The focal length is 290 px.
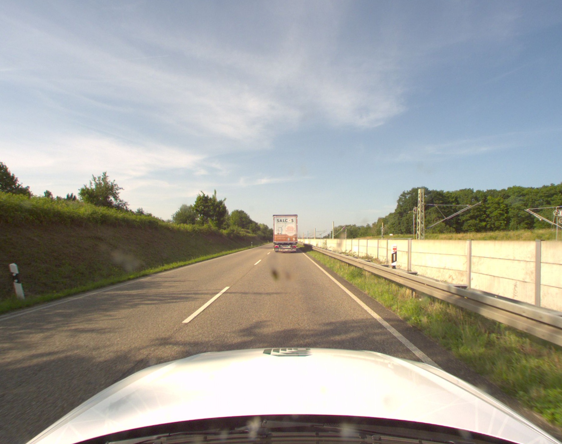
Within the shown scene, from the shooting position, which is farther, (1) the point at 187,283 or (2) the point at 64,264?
(2) the point at 64,264

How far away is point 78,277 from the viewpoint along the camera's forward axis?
11895 mm

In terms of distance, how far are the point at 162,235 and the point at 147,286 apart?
17.9 meters

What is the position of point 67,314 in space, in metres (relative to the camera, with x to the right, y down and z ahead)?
(-4.36, 1.87, 5.83)

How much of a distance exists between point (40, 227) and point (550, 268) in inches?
933

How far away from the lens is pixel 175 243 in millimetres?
26528

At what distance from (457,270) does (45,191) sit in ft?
305

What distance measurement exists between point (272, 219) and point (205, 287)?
2082cm

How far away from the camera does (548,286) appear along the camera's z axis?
12.8m

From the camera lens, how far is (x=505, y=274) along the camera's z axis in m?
15.3

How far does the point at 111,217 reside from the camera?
2037cm

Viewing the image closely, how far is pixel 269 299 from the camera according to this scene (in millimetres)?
7084

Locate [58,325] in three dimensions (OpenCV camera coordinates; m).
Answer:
(-4.01, 1.85, 5.15)

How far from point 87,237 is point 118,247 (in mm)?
1823

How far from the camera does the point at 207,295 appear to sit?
7.78 m

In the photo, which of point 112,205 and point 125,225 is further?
point 112,205

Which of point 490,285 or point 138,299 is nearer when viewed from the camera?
point 138,299

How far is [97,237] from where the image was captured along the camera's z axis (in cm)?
1675

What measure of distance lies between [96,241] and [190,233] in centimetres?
1886

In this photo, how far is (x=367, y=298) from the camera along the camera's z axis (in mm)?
7023

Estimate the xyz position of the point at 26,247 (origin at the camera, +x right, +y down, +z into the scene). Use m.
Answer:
(-10.28, 1.01, 11.71)

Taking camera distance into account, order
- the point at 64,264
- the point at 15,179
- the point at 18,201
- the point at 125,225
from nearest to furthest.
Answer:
the point at 64,264 → the point at 18,201 → the point at 125,225 → the point at 15,179

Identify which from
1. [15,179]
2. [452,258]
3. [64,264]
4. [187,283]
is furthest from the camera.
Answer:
[15,179]
